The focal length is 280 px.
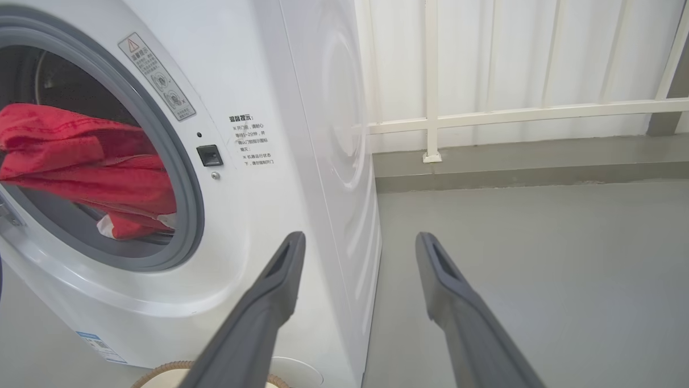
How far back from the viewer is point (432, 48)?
0.845m

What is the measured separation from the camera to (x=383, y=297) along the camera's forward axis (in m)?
0.637

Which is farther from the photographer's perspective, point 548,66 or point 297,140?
point 548,66

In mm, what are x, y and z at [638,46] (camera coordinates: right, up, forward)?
(936, 469, 814)

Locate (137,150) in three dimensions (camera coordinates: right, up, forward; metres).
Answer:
(-0.242, 0.051, 0.325)

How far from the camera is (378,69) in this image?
0.941 metres

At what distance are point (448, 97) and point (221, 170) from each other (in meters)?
0.914

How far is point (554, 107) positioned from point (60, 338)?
5.345 feet

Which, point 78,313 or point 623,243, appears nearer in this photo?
point 78,313

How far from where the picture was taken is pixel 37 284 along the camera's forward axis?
0.464 metres

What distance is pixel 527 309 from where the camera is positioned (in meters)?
0.554

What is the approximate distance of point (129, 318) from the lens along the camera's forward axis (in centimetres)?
45.5

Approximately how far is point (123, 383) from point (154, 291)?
328mm

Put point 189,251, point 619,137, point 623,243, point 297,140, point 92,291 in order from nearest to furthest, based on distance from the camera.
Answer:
point 297,140
point 189,251
point 92,291
point 623,243
point 619,137

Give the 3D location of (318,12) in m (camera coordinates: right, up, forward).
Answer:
(-0.029, 0.201, 0.306)

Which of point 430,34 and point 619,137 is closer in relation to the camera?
point 430,34

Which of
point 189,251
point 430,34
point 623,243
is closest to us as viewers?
point 189,251

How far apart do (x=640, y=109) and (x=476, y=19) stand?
633 mm

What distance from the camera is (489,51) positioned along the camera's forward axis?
89.4 centimetres

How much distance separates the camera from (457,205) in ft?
2.989

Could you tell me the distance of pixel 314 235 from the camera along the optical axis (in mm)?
287

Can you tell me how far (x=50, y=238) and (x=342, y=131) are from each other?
1.551 feet

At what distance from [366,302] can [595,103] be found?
1054mm
